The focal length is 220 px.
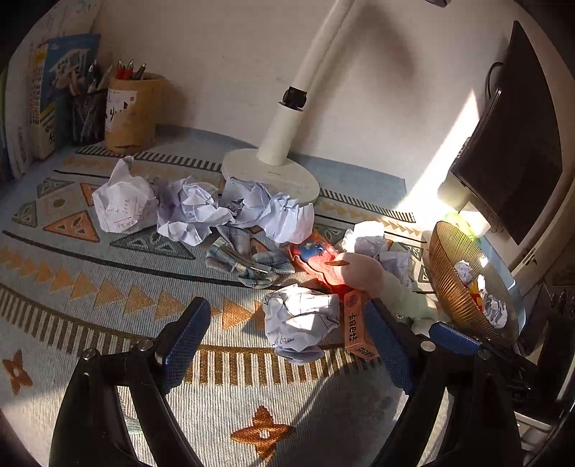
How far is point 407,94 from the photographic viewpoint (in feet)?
1.083

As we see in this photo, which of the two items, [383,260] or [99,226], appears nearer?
[99,226]

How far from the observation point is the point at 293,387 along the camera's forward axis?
13.7 centimetres

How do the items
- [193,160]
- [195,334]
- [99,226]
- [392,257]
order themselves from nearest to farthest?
[195,334], [99,226], [392,257], [193,160]

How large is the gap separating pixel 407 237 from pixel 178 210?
39.6 cm

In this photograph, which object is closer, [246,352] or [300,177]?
[246,352]

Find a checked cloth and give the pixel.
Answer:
(248, 262)

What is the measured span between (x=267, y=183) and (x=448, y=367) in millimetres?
285

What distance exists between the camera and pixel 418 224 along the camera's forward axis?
1.485 feet

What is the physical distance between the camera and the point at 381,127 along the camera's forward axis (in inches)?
15.22

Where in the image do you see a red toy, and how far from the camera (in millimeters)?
(316, 255), 217 millimeters

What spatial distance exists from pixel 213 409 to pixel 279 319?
0.261ft

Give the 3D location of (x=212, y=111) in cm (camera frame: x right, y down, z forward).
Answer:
(-12.9, -22.9, 33.3)

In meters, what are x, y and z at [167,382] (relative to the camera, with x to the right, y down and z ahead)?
(-0.042, 0.051, 0.059)

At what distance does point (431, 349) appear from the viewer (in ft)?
0.210

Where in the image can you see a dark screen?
[514, 143]

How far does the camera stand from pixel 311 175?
371mm

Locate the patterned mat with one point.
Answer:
[90, 280]

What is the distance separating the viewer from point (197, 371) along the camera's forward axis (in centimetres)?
12.2

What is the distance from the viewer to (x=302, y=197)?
304 millimetres

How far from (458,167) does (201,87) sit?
53.7 centimetres
